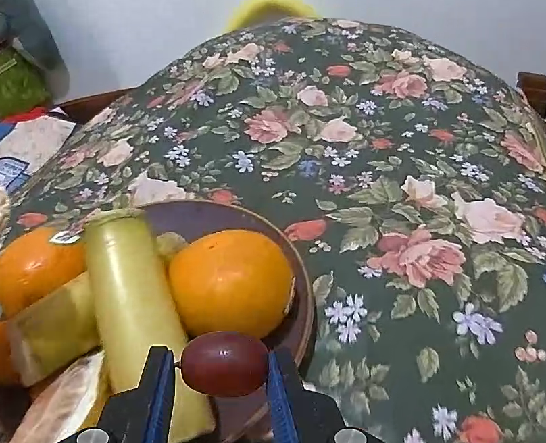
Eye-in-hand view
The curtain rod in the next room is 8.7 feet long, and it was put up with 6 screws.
Quick check: how far is the pale yellow-green peeled fruit at (136,306) from the red grape at (224,364)? (in centimeters) Number only.
6.5
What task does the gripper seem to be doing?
Picking up or placing a grape
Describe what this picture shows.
A gripper holds a dark red grape over a plate of oranges and pale yellow-green pieces, set on a dark green floral cloth.
What's the depth to the red grape at (224,364)? (in centimeters) Number only.
11.1
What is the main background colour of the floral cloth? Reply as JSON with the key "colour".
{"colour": "dark green"}
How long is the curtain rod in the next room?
8.7 feet
is the point at (301,319) closer than 34 cm to the camera
Answer yes or no.
yes
